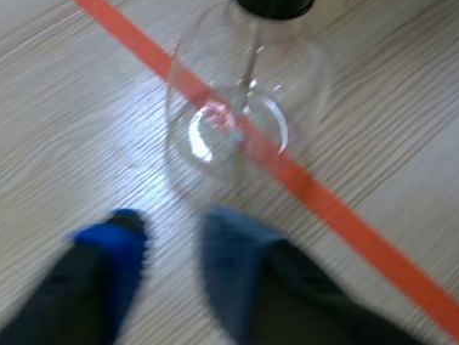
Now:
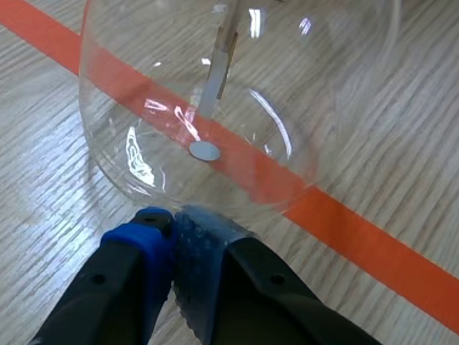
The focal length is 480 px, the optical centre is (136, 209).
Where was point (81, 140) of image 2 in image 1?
[164, 124]
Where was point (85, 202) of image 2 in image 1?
[163, 160]
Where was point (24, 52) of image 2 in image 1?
[137, 65]
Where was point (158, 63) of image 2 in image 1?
[216, 79]
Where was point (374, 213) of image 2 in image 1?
[331, 183]
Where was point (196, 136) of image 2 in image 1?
[232, 126]
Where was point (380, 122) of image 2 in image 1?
[353, 126]
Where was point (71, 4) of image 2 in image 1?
[167, 31]
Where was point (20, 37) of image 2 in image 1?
[134, 53]
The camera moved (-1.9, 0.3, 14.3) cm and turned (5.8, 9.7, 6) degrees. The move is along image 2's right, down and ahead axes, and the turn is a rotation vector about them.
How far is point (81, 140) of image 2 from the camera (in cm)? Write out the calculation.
In image 1: (164, 124)
Lens distortion: small
Without the rotation = (164, 124) rotated by (-5.8, -9.7, -6) degrees = (76, 175)
Disparity in y = 175 - 140 = 35 px
Pixels from centre = 175 - 209 = -34 px
Depth = (focal length × move down - pixels from centre × move ahead) / disparity = (480 × 0.3 - (-34) × 14.3) / 35 = (144 - (-486.2)) / 35 = 630.2 / 35 = 18.0 cm
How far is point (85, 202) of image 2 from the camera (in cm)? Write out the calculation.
In image 1: (163, 160)
Lens distortion: small
Without the rotation = (163, 160) rotated by (-5.8, -9.7, -6) degrees = (79, 210)
Disparity in y = 210 - 202 = 8 px, too small to triangulate
Depth ≈ 17.5 cm
